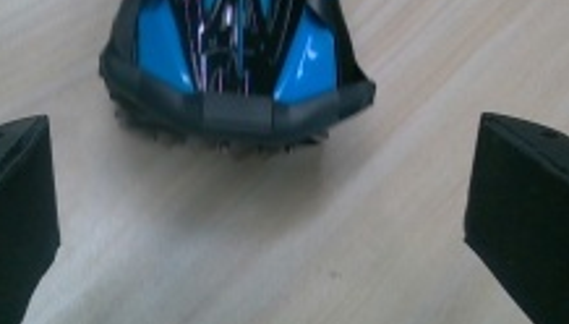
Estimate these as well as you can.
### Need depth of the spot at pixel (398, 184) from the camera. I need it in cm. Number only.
17.7

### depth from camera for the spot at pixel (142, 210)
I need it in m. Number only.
0.154

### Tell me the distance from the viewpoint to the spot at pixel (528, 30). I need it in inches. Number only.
8.6

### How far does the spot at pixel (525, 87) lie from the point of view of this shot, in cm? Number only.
20.5

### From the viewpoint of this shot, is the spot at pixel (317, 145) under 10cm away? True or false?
false

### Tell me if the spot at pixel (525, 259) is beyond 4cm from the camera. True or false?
true

